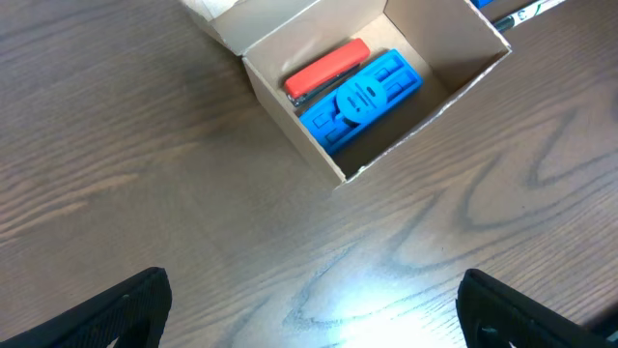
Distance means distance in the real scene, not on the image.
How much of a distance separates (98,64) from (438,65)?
38.9 cm

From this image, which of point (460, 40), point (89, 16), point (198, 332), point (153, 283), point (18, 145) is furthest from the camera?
point (89, 16)

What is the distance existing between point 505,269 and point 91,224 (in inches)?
17.78

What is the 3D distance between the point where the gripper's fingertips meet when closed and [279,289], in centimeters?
25.3

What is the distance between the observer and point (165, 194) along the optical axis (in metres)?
0.34

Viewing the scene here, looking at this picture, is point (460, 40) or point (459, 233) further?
point (459, 233)

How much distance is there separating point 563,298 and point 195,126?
0.45 meters

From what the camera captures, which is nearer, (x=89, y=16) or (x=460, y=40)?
(x=460, y=40)

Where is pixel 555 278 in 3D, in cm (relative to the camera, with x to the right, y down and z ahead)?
(26.8, 11.4, 34.0)

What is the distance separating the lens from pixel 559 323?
6.2 centimetres

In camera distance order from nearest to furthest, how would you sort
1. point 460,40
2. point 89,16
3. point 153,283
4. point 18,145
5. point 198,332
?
point 153,283 < point 460,40 < point 198,332 < point 18,145 < point 89,16

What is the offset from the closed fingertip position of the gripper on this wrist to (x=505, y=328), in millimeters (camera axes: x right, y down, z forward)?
(47, 2, -22)

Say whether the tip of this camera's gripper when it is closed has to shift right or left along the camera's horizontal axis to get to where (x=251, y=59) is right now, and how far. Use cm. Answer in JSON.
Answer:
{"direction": "left", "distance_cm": 5.2}

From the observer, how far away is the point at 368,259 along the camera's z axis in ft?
1.11

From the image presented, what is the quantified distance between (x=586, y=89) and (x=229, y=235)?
1.489 ft

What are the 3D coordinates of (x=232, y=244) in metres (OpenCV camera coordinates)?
(-0.085, 0.074, 0.336)

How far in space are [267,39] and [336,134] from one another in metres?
0.12

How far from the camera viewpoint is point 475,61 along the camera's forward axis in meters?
0.29

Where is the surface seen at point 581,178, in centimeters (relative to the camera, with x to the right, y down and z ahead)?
(31.2, 0.4, 35.8)

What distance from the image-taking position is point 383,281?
334 millimetres

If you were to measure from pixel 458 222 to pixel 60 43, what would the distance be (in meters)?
0.50

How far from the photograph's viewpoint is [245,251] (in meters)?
0.34

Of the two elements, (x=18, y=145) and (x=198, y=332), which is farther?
(x=18, y=145)

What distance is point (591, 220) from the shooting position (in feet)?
1.15

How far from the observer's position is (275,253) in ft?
1.10

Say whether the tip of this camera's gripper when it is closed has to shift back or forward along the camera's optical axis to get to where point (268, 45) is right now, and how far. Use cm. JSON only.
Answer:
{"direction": "forward", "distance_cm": 18.1}

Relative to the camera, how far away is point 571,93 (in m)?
0.37
